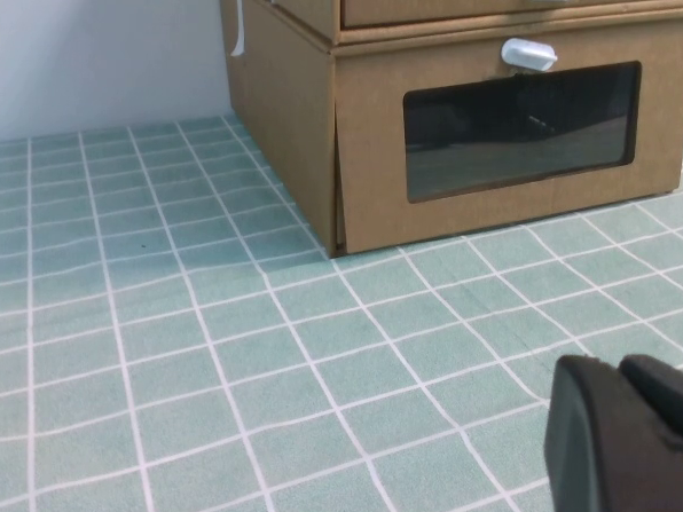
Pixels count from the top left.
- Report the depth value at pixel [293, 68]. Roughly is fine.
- Maybe 49 cm.
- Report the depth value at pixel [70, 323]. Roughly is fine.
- Maybe 43 cm.
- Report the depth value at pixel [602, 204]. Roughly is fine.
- Maybe 54 cm.
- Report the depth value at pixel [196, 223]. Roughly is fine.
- Maybe 54 cm.
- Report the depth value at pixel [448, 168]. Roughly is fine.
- Maybe 48 cm.
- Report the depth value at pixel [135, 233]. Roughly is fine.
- Maybe 53 cm.
